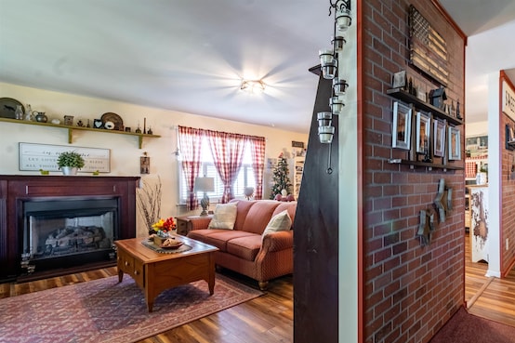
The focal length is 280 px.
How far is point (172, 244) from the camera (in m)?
2.91
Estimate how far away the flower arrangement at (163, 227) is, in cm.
308.0
